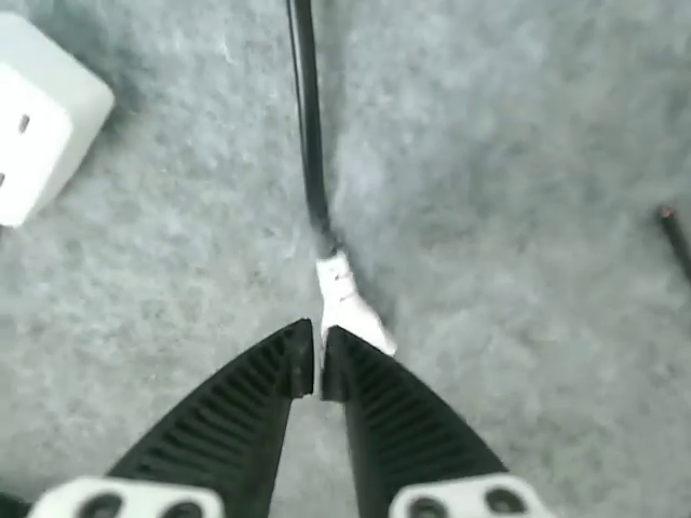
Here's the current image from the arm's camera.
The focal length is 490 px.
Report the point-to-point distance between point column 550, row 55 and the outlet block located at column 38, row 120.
12.9 centimetres
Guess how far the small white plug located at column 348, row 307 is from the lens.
16.4 centimetres
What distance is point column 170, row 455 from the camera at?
8.4 centimetres
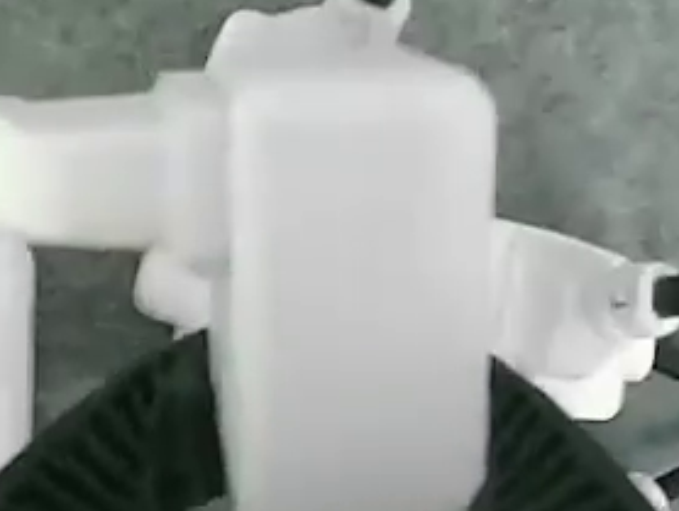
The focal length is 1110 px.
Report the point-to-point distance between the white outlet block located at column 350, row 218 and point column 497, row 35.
11.5 centimetres
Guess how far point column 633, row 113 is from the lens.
21.1 centimetres
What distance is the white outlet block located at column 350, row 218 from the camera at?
9.9 centimetres
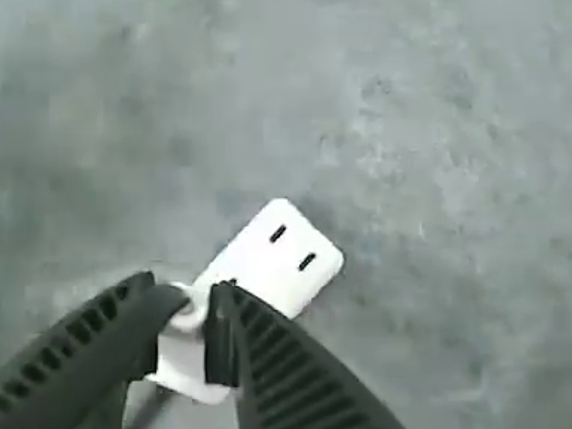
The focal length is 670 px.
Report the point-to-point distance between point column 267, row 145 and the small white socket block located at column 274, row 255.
4.6 centimetres
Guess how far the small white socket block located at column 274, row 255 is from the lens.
21.0 centimetres
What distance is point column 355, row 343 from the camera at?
22.9 centimetres
